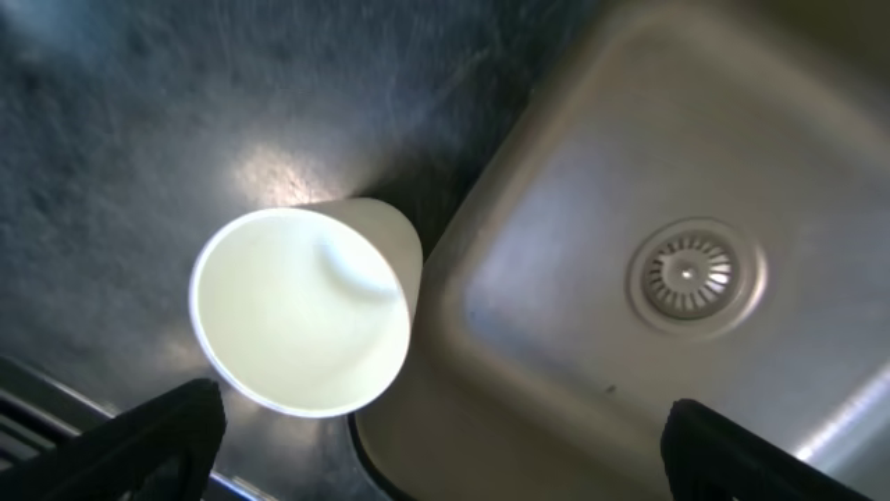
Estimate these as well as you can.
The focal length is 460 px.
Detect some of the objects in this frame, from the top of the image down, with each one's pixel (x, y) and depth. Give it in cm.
- stainless steel sink: [696, 202]; 36.5 cm
- white cup: [305, 311]; 20.6 cm

